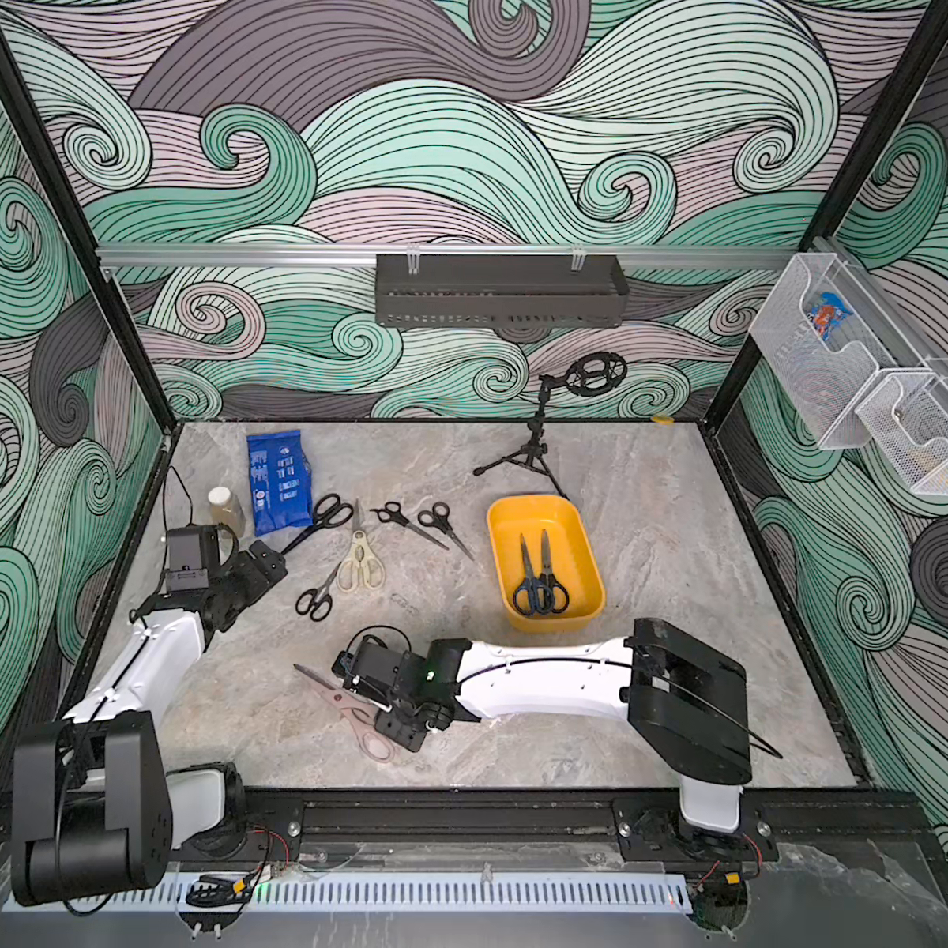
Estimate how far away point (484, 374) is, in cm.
120.4
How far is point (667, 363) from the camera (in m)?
1.17
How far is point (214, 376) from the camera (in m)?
1.19
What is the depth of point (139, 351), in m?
1.11
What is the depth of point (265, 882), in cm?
70.7
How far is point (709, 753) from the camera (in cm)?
44.8
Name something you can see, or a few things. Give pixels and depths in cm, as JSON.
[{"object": "black handled grey scissors", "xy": [317, 603], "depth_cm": 95.9}, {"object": "black scissors near packet", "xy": [329, 512], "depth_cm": 107.9}, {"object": "black mini tripod stand", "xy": [586, 374], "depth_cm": 95.3}]
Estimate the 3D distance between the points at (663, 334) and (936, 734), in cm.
73.7
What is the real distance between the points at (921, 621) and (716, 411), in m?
0.56
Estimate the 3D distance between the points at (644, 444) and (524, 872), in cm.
81.4
